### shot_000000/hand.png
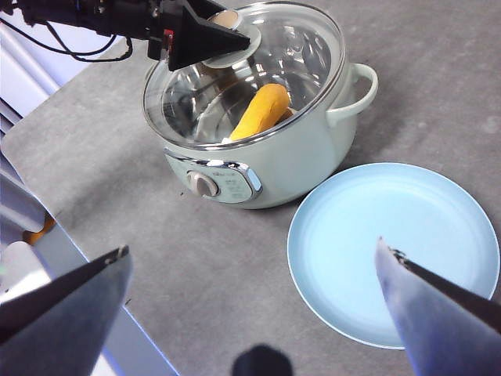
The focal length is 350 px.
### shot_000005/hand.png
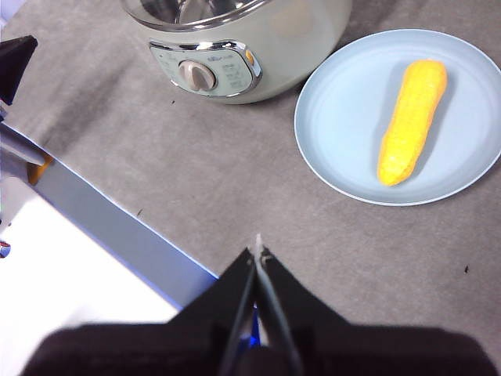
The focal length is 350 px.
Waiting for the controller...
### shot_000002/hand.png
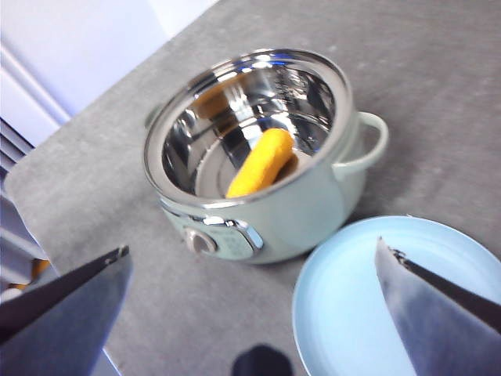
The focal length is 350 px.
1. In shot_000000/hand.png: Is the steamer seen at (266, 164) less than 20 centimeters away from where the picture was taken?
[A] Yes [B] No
[B] No
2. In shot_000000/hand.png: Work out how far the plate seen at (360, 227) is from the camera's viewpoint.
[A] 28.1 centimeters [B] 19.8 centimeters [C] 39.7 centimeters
[C] 39.7 centimeters
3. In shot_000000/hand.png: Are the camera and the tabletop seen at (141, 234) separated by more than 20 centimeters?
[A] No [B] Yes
[B] Yes
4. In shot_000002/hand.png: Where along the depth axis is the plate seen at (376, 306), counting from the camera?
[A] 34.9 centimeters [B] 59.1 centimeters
[A] 34.9 centimeters
